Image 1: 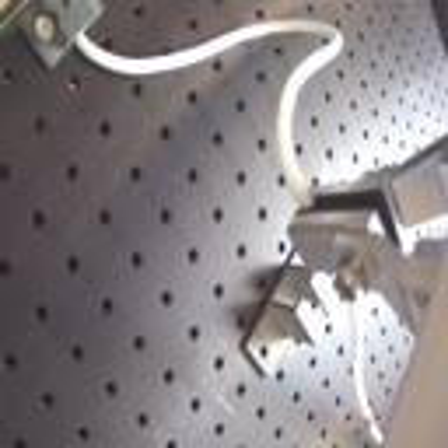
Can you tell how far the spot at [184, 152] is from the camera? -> About 208 millimetres
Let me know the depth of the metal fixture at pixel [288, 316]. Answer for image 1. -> About 233 millimetres
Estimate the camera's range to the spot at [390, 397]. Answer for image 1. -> About 351 millimetres
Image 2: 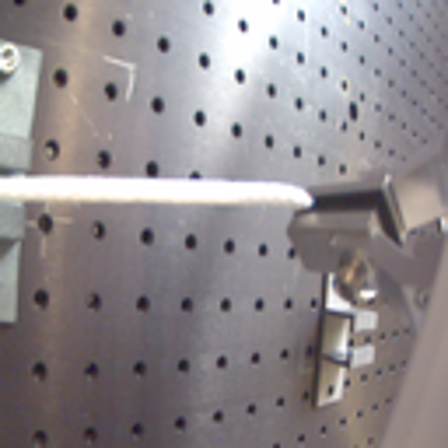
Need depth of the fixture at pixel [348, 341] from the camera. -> About 278 millimetres
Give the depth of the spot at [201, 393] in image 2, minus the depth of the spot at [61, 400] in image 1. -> 27 millimetres
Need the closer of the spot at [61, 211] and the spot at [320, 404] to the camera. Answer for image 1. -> The spot at [61, 211]
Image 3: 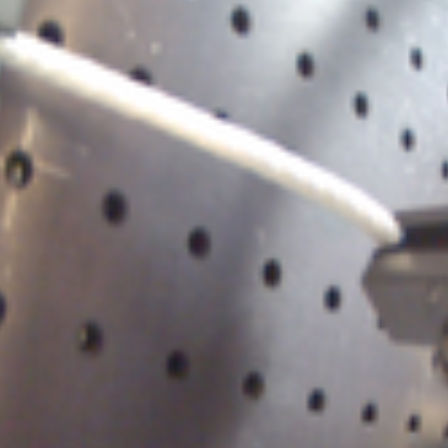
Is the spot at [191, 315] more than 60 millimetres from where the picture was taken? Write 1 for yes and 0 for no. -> 1
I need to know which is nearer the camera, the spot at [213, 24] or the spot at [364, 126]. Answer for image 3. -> The spot at [213, 24]
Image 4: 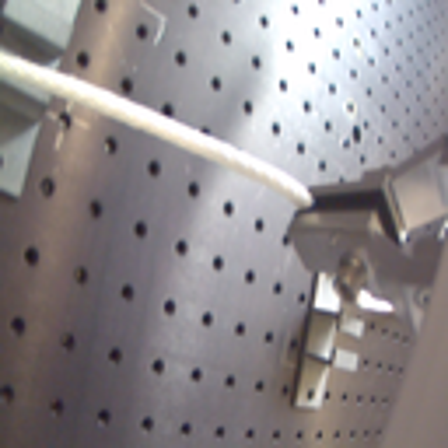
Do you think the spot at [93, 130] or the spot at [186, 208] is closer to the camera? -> The spot at [93, 130]
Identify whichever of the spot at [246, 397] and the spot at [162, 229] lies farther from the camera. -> The spot at [246, 397]
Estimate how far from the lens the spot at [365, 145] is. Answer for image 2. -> About 286 millimetres
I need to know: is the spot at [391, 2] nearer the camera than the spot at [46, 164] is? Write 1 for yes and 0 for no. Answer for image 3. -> 0
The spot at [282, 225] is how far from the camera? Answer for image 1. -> About 253 millimetres
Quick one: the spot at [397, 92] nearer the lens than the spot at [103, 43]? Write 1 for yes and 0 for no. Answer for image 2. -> 0
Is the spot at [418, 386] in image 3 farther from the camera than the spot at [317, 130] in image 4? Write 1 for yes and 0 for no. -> 0
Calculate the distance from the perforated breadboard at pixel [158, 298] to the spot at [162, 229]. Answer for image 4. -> About 28 millimetres
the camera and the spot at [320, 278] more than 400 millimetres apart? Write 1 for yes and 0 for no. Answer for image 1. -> 0
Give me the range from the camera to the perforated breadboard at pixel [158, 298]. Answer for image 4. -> About 189 millimetres
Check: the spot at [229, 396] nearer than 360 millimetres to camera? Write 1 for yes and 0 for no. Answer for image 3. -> 1
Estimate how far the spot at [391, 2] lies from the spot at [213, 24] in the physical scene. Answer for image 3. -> About 77 millimetres
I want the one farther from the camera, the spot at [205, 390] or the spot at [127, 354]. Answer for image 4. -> The spot at [205, 390]
